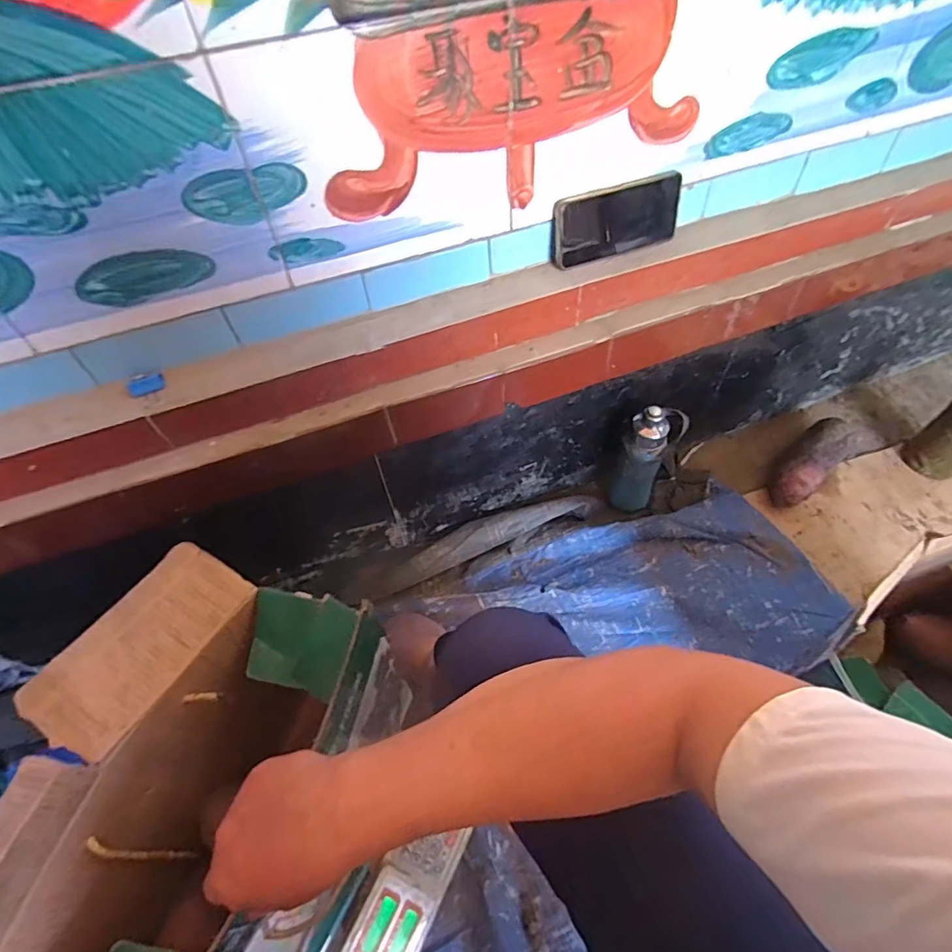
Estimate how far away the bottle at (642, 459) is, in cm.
85.5
